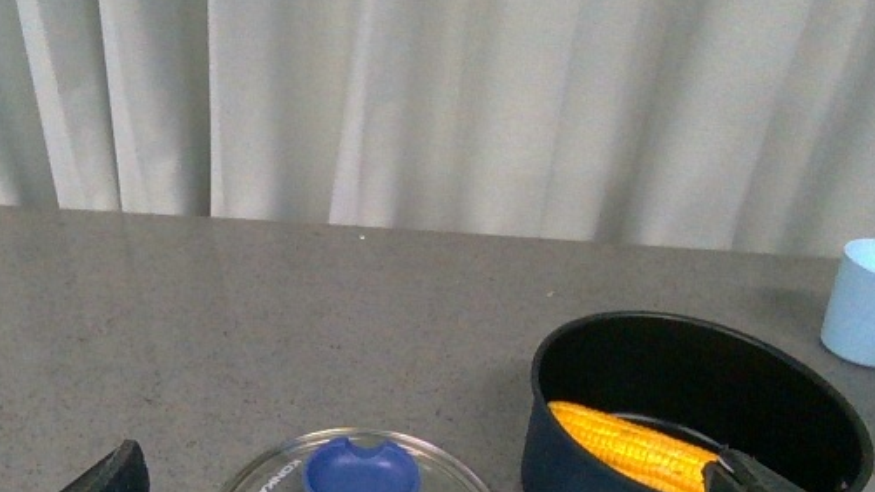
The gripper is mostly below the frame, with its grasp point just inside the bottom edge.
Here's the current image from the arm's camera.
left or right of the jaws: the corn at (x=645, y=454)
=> right
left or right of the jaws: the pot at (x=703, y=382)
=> right
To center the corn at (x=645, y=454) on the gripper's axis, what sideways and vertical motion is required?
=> right 14.4 cm, down 17.2 cm
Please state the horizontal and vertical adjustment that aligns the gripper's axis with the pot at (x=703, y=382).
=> right 21.7 cm, down 18.8 cm
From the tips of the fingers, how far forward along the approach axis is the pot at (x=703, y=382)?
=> around 29.3 cm
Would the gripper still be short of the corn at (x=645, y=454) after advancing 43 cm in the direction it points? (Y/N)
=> N
